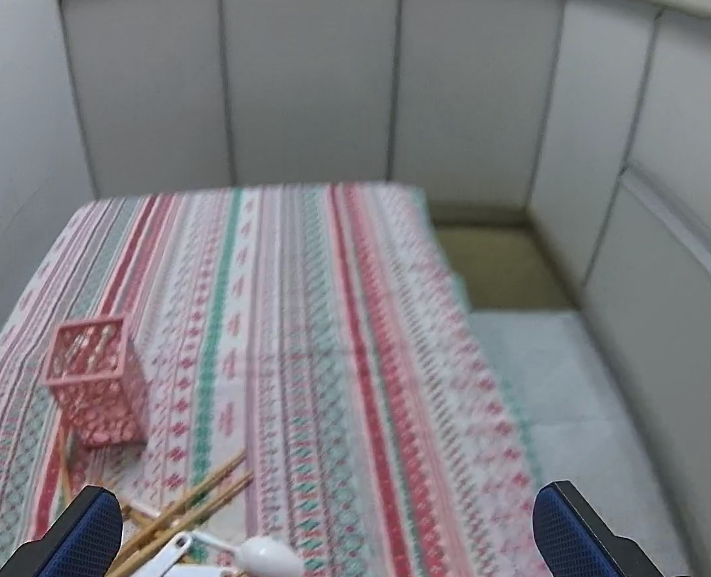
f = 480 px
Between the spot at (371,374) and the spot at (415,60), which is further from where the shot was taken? the spot at (415,60)
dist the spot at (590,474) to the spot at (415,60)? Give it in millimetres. approximately 963 millimetres
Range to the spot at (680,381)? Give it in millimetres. approximately 715 millimetres
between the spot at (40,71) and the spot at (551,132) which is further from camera the spot at (551,132)
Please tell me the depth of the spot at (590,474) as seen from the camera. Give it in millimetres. approximately 745 millimetres
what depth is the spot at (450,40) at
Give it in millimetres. approximately 1053 millimetres
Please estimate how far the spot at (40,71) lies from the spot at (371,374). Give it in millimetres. approximately 929 millimetres
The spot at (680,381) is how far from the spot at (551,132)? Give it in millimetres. approximately 737 millimetres
